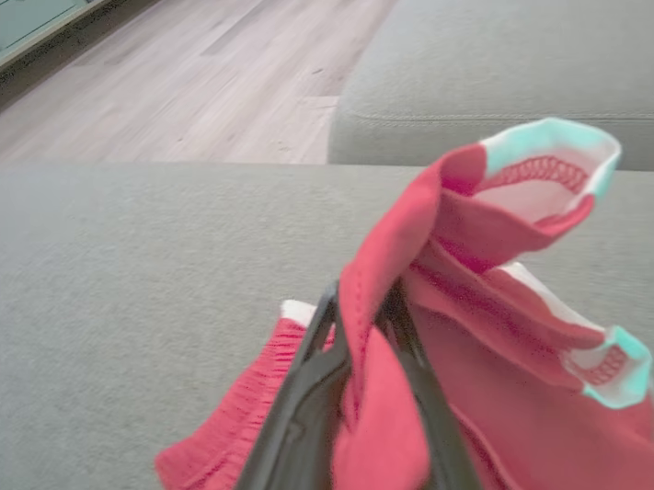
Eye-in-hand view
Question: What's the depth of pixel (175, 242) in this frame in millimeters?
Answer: 338

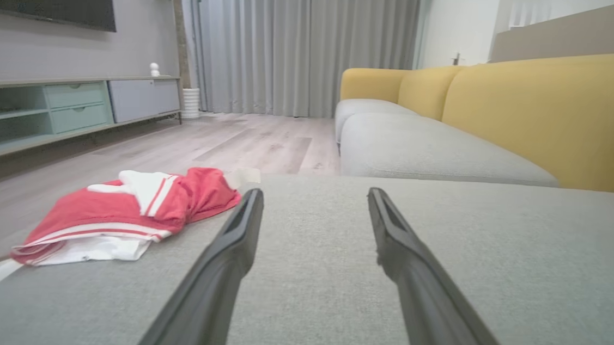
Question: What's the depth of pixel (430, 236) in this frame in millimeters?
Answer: 312

